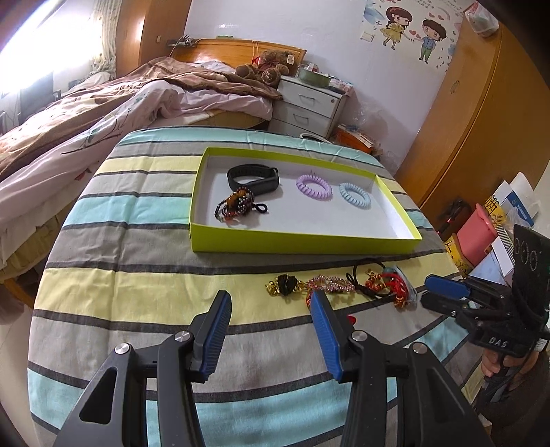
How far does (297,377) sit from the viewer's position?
0.131 m

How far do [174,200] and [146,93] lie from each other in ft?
1.914

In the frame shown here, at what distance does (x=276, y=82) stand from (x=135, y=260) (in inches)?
52.39

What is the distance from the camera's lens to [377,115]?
49.96 inches

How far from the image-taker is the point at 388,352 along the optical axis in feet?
0.224

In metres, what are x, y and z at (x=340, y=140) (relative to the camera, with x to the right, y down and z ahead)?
(0.467, -0.692, 1.295)

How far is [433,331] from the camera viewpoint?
0.177m

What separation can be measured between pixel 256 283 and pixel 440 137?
1249mm

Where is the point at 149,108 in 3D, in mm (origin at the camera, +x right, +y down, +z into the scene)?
(-398, -427, 495)

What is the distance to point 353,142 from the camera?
1305 millimetres

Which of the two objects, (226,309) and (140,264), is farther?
(140,264)

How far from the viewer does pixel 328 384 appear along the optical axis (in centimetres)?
13.0

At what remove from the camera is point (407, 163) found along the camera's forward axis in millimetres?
1251

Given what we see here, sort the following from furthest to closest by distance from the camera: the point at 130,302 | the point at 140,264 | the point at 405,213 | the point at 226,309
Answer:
the point at 405,213 → the point at 140,264 → the point at 130,302 → the point at 226,309

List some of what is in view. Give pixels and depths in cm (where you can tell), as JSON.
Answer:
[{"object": "beaded bracelet", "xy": [236, 205]}, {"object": "blue coil ring", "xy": [355, 194]}, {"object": "green tray", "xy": [296, 240], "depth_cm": 18.6}, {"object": "purple coil ring", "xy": [313, 185]}, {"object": "striped tablecloth", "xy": [144, 292], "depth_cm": 14.2}, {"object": "black band", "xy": [253, 176]}]

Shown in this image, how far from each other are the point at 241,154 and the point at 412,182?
3.872 feet

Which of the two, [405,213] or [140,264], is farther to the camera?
[405,213]

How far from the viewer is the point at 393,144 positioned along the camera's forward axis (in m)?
1.354
